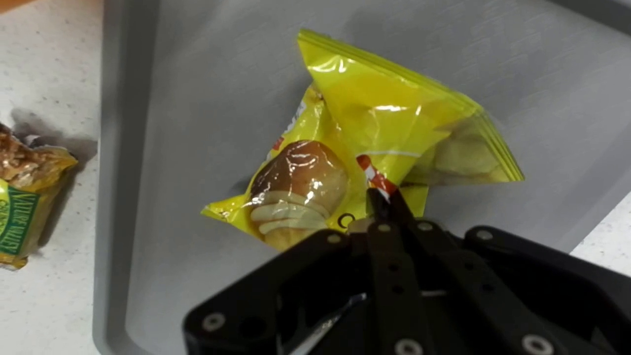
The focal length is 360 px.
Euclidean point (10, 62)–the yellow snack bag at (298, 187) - 18 cm
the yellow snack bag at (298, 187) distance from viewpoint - 17 cm
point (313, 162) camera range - 17 cm
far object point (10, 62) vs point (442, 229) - point (10, 62)
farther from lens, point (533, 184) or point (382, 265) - point (533, 184)
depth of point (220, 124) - 22 cm
